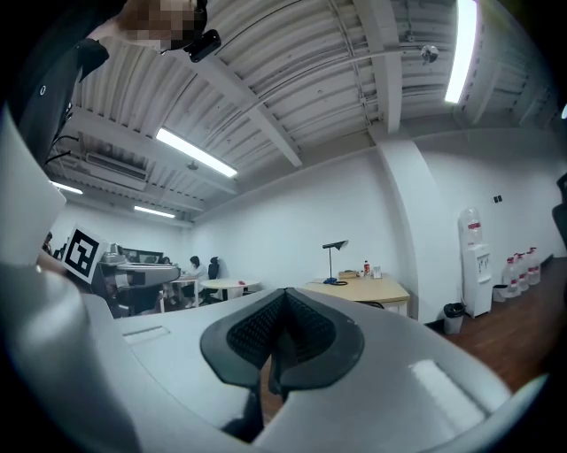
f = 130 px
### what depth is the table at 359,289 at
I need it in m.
1.02

